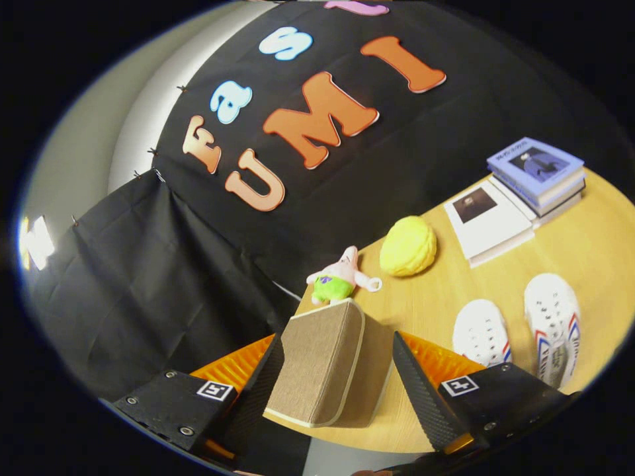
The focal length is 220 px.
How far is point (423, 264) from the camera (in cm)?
49.7
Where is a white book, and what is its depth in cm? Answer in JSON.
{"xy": [491, 223], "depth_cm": 41.2}
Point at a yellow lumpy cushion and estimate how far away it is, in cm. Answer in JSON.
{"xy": [408, 250], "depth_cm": 49.5}
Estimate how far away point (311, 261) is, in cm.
115.0
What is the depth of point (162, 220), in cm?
93.1
